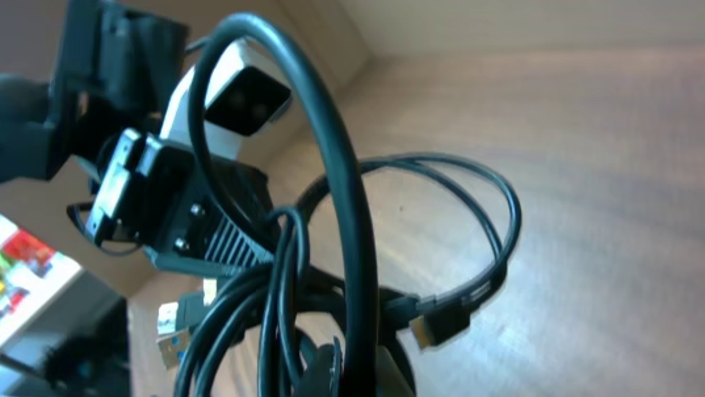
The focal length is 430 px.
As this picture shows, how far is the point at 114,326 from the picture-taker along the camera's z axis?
2.005 m

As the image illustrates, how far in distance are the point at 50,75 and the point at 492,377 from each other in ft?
2.767

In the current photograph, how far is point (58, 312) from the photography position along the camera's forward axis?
6.630 ft

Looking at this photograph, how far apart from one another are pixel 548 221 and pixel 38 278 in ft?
7.091

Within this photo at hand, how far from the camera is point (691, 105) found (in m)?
0.403

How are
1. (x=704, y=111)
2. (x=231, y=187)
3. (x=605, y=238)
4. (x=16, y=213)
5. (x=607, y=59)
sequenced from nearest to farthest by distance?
(x=231, y=187), (x=605, y=238), (x=704, y=111), (x=607, y=59), (x=16, y=213)

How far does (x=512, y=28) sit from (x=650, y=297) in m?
0.458

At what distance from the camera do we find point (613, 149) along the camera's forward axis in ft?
1.388

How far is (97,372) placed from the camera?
1942 mm

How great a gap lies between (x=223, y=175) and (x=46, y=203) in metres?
0.777

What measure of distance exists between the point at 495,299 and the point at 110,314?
2.173 meters

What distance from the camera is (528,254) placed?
40.1cm

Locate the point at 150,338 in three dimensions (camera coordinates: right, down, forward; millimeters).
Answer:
(-352, 244, 736)

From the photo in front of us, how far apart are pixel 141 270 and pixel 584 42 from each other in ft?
2.974

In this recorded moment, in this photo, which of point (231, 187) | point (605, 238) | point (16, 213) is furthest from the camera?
point (16, 213)

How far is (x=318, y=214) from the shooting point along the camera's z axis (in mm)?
680

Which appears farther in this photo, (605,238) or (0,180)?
(605,238)

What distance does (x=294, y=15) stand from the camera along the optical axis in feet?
2.986

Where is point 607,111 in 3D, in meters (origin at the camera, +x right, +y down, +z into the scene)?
(0.279, -0.096, 0.463)

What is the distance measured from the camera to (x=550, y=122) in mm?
504

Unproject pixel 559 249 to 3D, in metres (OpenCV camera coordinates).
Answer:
(0.189, 0.046, 0.384)

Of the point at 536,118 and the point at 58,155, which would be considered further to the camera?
the point at 536,118

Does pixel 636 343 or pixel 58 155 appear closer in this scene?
pixel 58 155
